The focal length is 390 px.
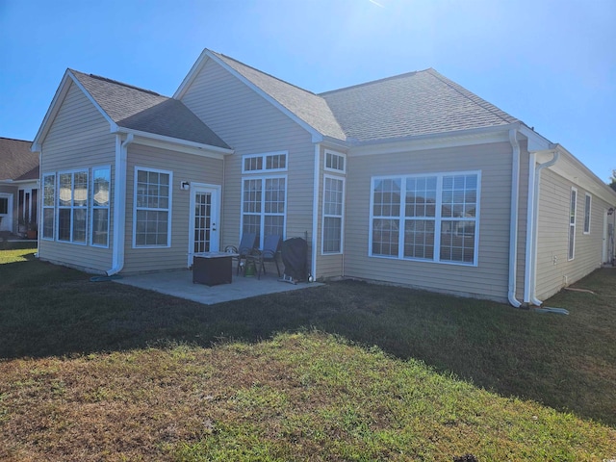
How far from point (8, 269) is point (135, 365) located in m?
7.86

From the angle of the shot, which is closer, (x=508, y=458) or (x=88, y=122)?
(x=508, y=458)

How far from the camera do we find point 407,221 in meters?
8.22

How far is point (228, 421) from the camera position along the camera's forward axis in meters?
2.82

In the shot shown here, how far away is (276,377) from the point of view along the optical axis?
363cm

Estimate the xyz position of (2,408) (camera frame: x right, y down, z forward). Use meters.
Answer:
(-2.25, 1.31, 2.88)

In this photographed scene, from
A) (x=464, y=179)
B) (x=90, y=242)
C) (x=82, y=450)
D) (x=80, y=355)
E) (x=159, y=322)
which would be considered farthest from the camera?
(x=90, y=242)

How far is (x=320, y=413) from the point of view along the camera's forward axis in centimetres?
299

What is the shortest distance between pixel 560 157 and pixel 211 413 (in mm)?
7646

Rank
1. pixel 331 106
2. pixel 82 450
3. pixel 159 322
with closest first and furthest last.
pixel 82 450, pixel 159 322, pixel 331 106

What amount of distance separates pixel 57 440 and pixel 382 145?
7420mm

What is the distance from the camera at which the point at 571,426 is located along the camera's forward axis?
9.66ft

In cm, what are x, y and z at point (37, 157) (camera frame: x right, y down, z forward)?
(-1495, -406, 2159)

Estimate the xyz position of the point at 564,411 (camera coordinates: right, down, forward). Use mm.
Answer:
(2100, 1477, 3203)

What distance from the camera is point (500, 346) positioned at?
4773 mm

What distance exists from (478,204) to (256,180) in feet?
17.1

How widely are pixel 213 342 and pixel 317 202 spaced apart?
15.1 ft

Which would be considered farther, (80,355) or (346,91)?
(346,91)

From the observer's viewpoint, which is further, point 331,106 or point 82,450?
point 331,106

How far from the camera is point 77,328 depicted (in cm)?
477

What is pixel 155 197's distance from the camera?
29.7 ft

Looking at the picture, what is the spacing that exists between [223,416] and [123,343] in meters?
2.06

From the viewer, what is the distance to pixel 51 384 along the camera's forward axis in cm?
331
